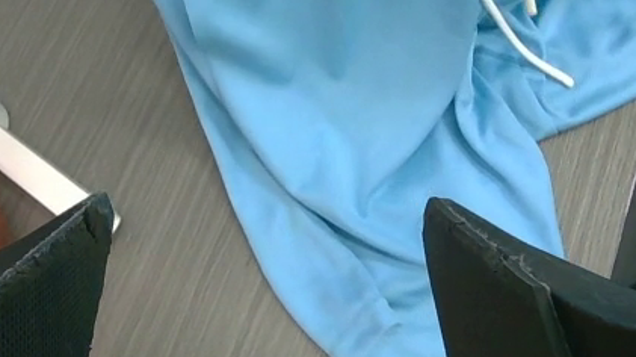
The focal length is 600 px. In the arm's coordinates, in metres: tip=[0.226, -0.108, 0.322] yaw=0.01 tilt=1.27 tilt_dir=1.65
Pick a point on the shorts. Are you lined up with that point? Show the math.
Shorts: at (361, 27)
Spot straight below the gripper: (364, 315)
Offset right in the picture ≈ 0.015 m
Offset up in the picture ≈ 0.186 m
Picture right, in the arm's axes = (cos(yaw), sin(yaw)) = (cos(0.01), sin(0.01)) = (1.000, 0.010)
Picture up, in the arm's axes = (-sin(yaw), cos(yaw)) = (-0.010, 1.000)
Move = offset right × picture right + offset up × picture up = 0.015 × (1.000, 0.010) + 0.186 × (-0.010, 1.000) = (0.013, 0.186) m
Target = tip + move = (0.226, -0.108) + (0.013, 0.186) = (0.239, 0.078) m
Distance to move = √(0.013² + 0.186²) = 0.186 m
Lined up (within 0.02 m)? 0.186 ≥ 0.02, so no
